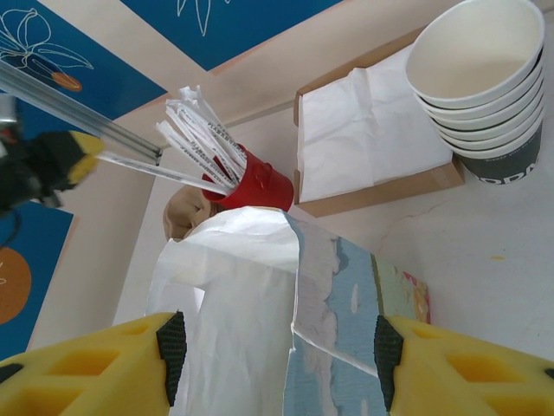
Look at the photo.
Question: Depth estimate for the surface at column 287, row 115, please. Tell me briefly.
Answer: About 64 cm from the camera.

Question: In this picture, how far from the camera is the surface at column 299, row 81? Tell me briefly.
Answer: Roughly 61 cm.

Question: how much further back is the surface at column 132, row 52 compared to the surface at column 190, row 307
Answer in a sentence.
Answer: I'd say 33 cm.

